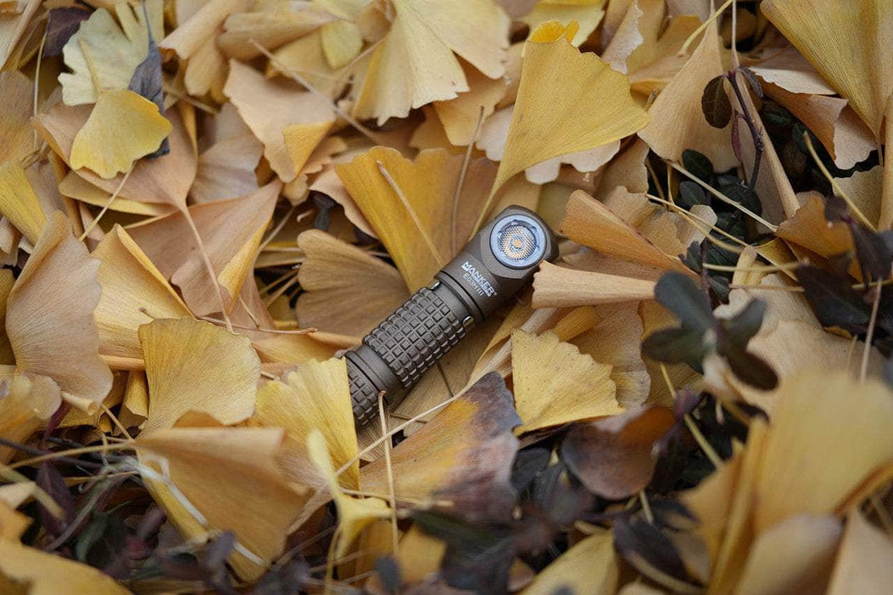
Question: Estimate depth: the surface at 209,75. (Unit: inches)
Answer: Roughly 15.0in.

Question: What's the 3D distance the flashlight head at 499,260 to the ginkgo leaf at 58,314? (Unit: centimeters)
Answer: Around 12.2cm.

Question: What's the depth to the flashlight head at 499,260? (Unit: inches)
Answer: Roughly 13.8in.

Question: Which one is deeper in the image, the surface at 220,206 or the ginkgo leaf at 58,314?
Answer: The surface at 220,206.

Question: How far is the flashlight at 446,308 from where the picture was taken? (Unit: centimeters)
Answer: I'd say 34.9cm.

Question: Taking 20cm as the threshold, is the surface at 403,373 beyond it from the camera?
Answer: Yes

